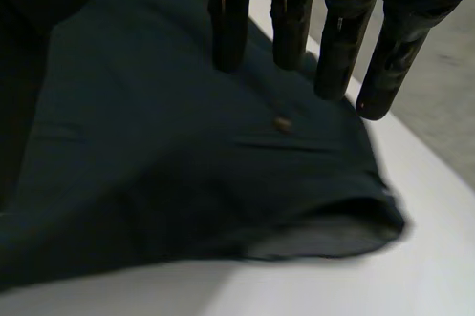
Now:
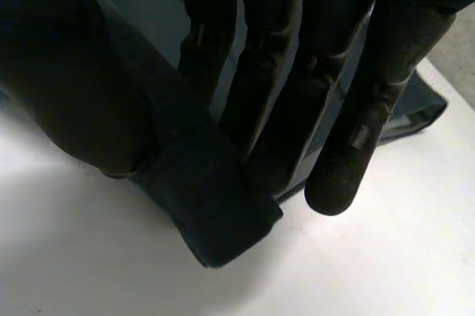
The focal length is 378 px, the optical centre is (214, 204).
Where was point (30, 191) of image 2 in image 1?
out of view
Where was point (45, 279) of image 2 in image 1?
out of view
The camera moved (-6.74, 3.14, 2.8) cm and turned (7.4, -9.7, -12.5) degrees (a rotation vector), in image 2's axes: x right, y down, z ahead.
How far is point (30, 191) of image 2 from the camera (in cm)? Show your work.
In image 1: out of view, so can't triangulate
Estimated depth: about 14.1 cm
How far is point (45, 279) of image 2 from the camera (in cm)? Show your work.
In image 1: out of view, so can't triangulate
Estimated depth: about 12.9 cm
